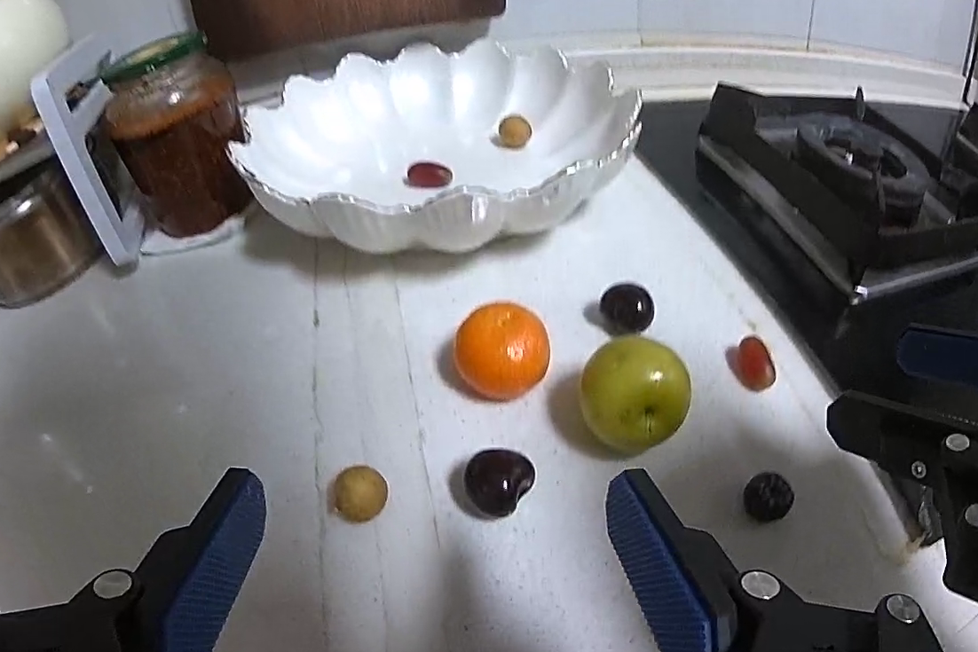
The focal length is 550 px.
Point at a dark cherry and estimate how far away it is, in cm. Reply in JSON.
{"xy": [497, 475], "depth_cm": 20.6}
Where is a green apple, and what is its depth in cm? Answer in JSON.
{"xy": [635, 387], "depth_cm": 20.3}
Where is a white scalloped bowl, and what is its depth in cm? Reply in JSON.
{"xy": [325, 159], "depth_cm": 41.8}
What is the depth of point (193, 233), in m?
0.391
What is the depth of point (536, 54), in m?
0.425
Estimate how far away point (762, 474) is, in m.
0.197
